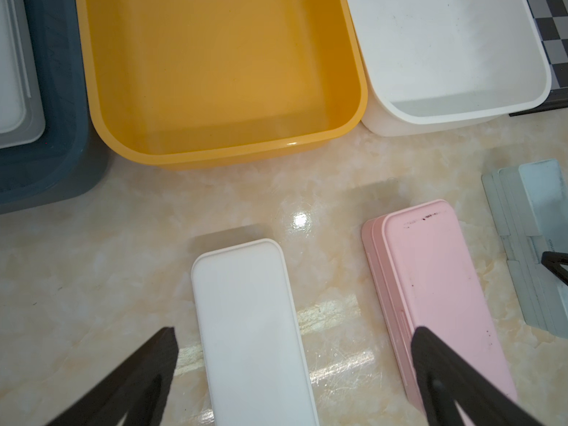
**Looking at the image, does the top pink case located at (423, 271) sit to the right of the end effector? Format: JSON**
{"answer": true}

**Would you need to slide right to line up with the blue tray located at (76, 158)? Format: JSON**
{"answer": false}

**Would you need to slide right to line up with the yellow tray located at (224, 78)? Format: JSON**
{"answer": false}

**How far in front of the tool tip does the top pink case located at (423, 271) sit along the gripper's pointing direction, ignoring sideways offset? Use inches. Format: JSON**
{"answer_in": 4.7}

